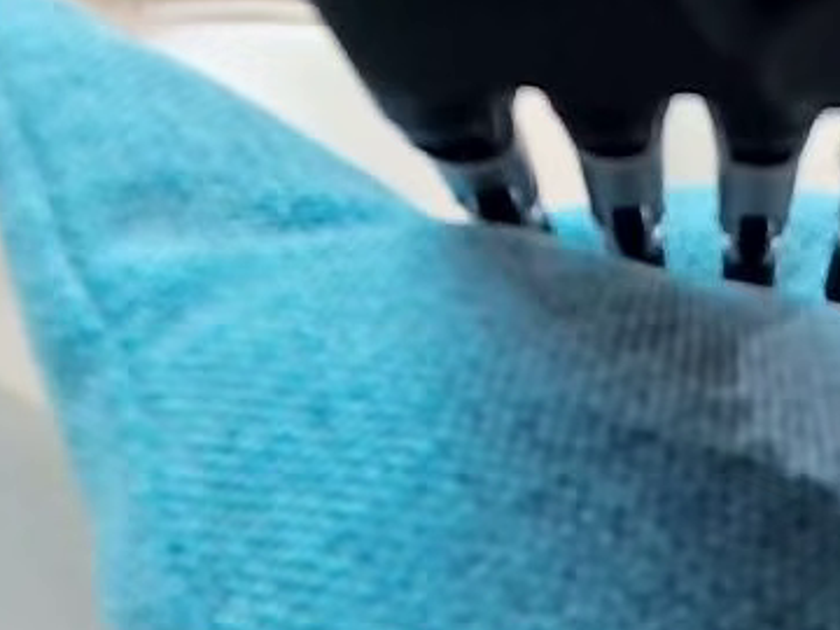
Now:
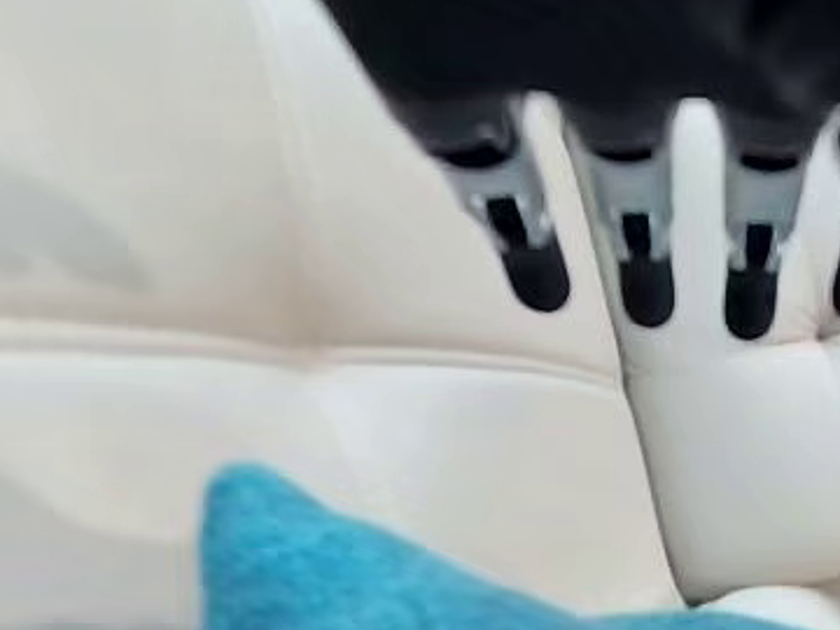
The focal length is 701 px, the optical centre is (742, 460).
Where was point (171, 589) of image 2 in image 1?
hidden
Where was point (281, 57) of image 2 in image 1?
out of view
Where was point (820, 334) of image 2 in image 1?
out of view
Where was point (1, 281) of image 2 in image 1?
out of view
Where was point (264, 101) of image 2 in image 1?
out of view
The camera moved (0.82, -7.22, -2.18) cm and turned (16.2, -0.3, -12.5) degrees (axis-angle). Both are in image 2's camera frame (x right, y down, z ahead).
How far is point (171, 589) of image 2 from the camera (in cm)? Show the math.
Same point in image 1: hidden, so can't triangulate
Estimated depth ≈ 20.2 cm
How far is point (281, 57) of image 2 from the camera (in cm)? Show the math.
Same point in image 1: out of view, so can't triangulate
Estimated depth ≈ 28.8 cm
